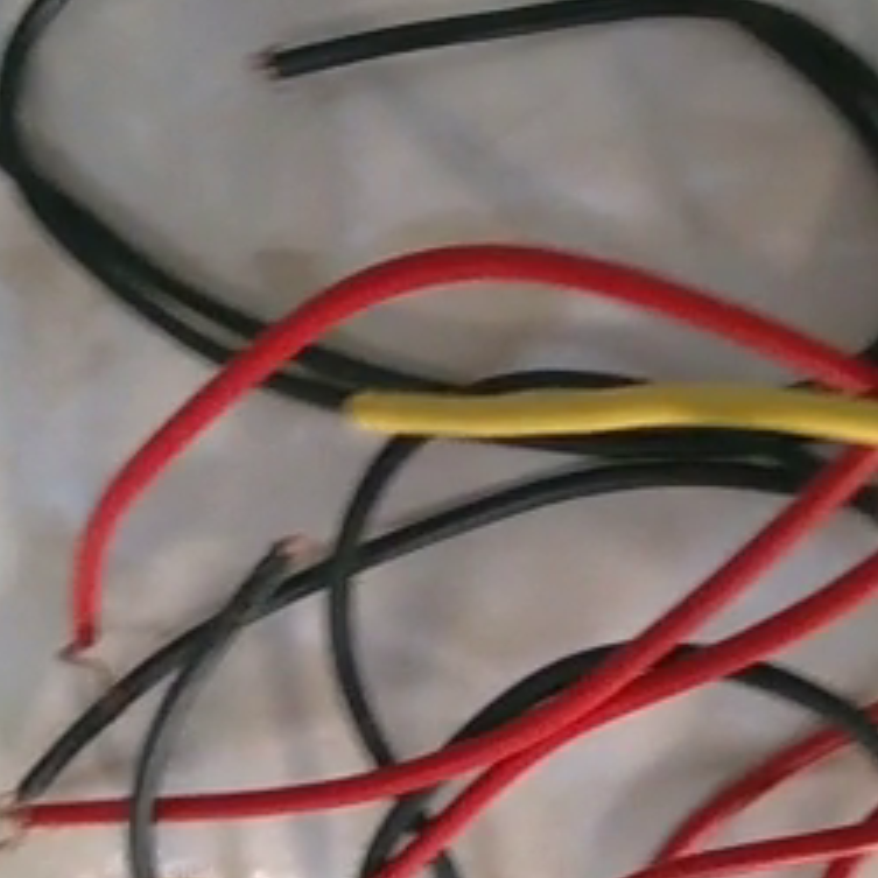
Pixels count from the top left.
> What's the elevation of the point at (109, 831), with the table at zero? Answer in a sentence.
Its height is 0.000 m.
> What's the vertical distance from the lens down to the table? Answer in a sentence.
It's 0.165 m up.
